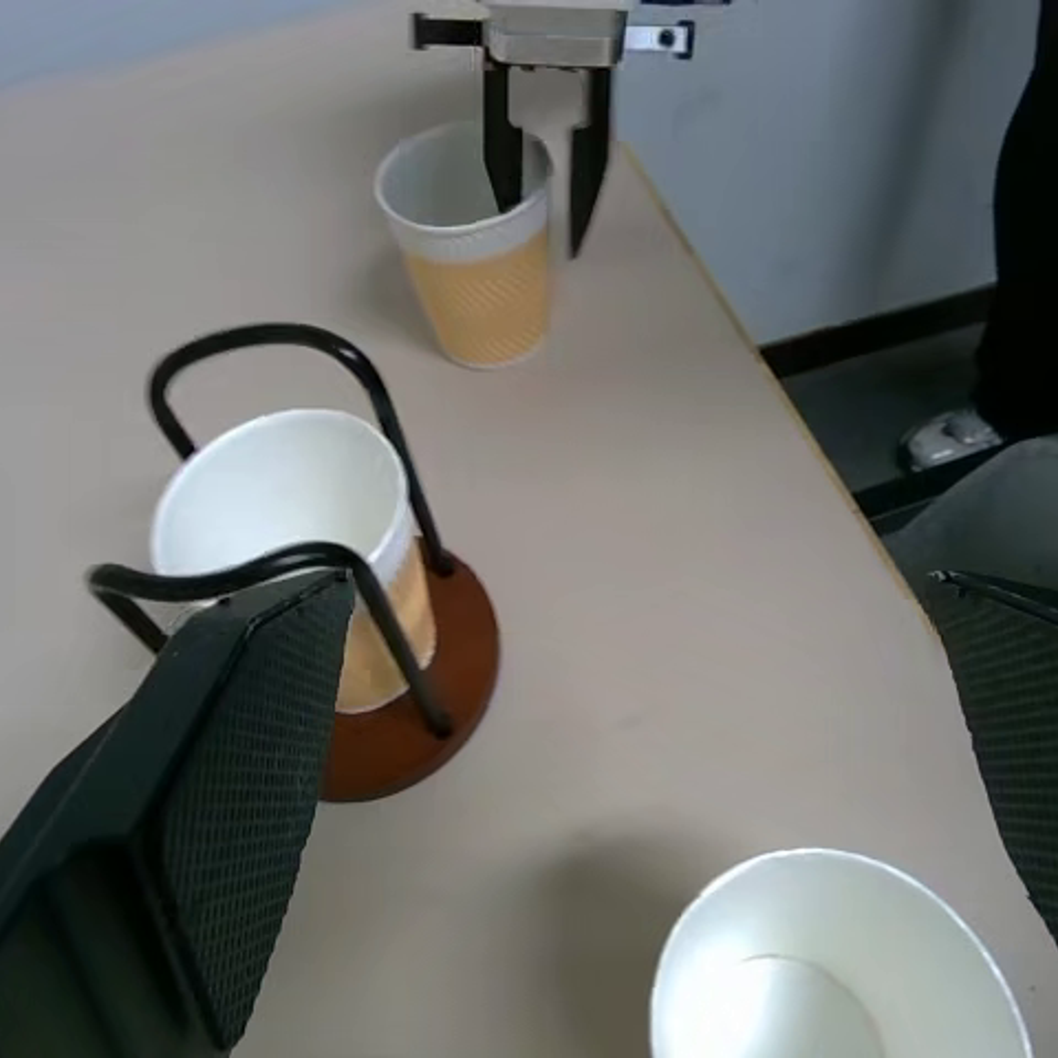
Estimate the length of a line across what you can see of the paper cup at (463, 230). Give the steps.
Actual size ~ 10.2 cm
Endpoints: (461, 124), (467, 364)
Size in the image = sqrt((467 - 461)**2 + (364 - 124)**2) = 240 px
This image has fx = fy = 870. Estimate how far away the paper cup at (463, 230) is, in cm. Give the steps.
Depth = focal length * actual size / size in the image = 870 * 10.2 / 240 = 37.0 cm
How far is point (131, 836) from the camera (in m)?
0.058
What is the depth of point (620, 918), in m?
0.264
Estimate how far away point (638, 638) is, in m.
0.327
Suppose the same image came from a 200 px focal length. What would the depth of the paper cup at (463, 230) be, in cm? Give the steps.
Depth = focal length * actual size / size in the image = 200 * 10.2 / 240 = 8.5 cm
